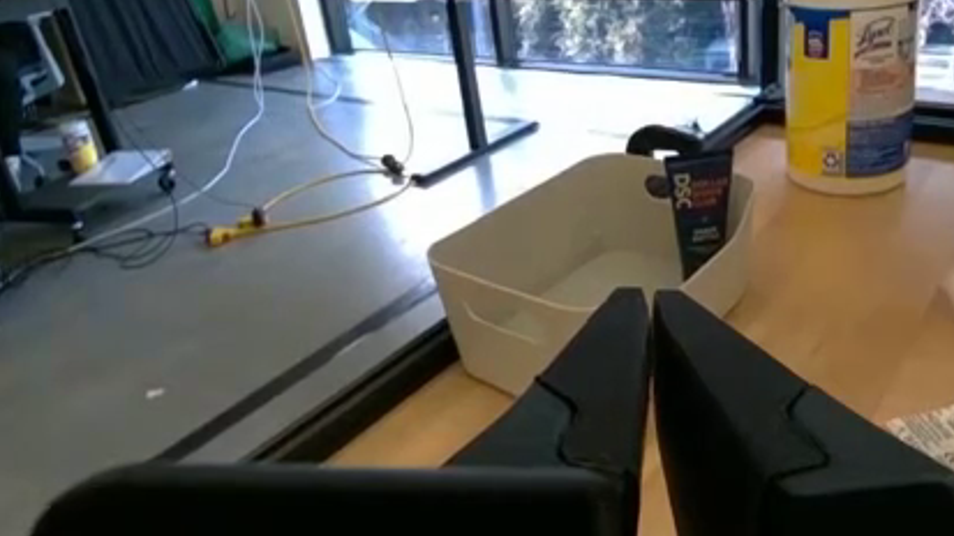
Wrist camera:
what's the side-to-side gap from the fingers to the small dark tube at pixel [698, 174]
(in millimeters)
69mm right

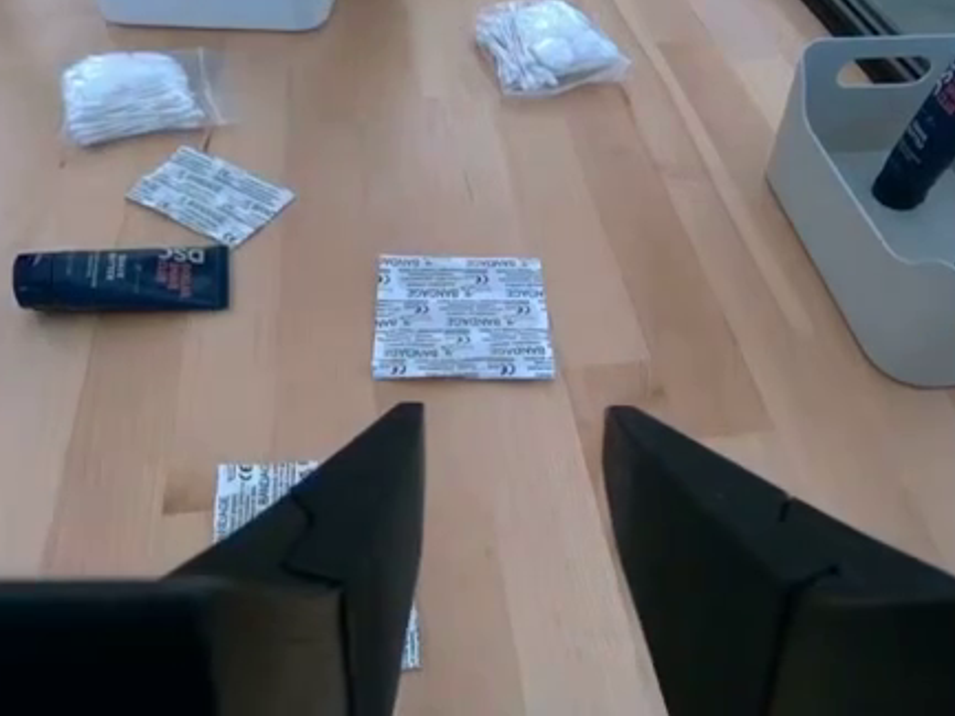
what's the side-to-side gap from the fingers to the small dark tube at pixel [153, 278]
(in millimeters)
168mm left

